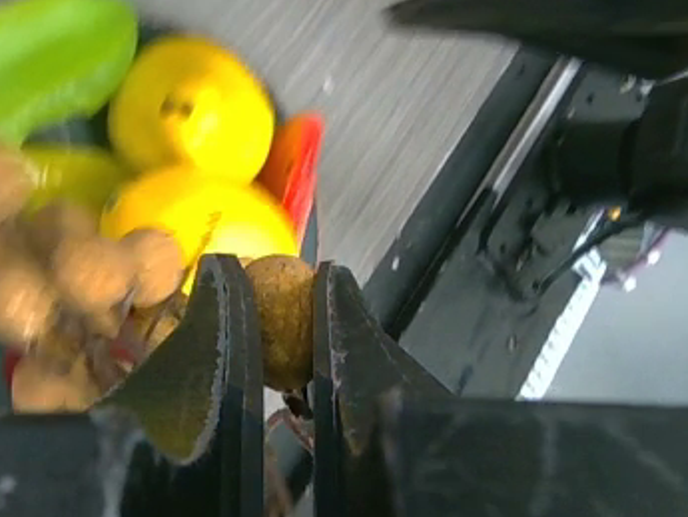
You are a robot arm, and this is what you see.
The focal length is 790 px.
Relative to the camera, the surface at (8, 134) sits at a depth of 30 cm.
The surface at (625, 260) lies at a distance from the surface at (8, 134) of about 46 cm.
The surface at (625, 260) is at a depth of 61 cm.
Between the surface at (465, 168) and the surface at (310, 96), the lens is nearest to the surface at (310, 96).
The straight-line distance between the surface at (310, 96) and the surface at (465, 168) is 14 cm.
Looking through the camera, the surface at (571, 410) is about 4 cm away.
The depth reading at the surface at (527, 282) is 54 cm.
